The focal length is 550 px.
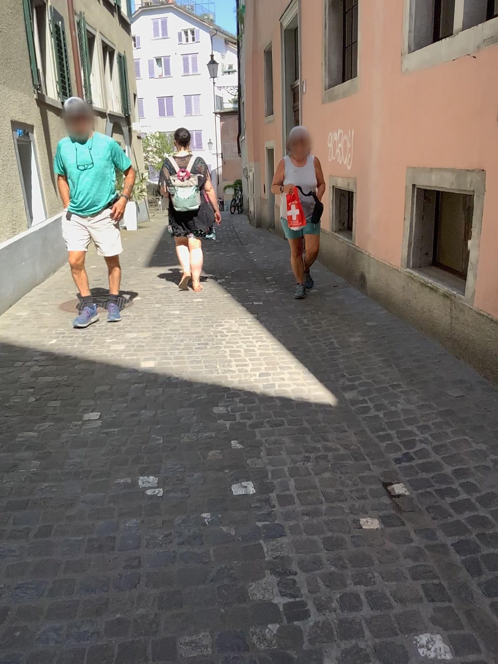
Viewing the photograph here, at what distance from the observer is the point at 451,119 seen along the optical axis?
3.48 m

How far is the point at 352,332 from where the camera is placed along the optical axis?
4352 mm

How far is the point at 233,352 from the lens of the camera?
13.3ft

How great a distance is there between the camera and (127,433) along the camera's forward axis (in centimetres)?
285

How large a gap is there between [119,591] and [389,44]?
4.40 metres

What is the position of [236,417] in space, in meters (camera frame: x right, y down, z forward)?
(-0.08, 0.48, 3.04)

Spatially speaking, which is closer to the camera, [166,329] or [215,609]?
[215,609]

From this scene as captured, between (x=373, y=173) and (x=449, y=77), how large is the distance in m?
1.35

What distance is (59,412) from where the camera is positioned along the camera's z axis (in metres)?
3.07

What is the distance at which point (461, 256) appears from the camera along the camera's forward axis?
4484 mm

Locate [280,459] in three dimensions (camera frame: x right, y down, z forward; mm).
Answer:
(142, 610, 2621)

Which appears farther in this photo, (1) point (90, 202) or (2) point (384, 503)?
(1) point (90, 202)

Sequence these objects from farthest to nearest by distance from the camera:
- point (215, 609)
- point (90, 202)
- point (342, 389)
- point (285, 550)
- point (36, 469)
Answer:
point (90, 202)
point (342, 389)
point (36, 469)
point (285, 550)
point (215, 609)

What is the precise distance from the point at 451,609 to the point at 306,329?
2903 mm

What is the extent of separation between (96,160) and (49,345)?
1535 mm

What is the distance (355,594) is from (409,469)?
2.67 ft

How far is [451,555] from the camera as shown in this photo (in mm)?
1983

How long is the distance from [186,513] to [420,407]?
1.48 m

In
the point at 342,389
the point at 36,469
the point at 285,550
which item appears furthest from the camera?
the point at 342,389

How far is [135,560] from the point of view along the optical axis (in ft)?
6.40

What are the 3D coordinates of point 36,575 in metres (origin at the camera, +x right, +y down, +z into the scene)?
(-0.72, 0.83, 1.87)

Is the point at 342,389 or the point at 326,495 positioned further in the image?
the point at 342,389

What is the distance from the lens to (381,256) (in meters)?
4.70
